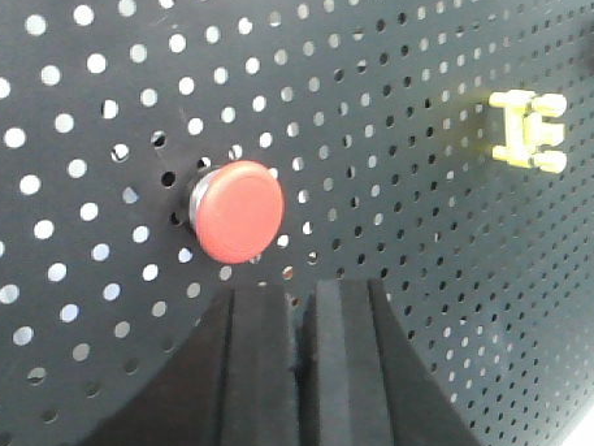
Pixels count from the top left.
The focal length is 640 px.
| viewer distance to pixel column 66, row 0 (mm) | 205 |
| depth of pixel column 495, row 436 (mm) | 461 |
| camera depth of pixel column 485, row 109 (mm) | 377 |
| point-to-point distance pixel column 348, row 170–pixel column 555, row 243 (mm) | 227 |
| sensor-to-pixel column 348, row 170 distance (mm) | 316 |
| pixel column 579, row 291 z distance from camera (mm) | 509 |
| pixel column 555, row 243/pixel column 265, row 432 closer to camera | pixel column 265, row 432 |
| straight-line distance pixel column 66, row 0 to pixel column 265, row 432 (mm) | 177 |
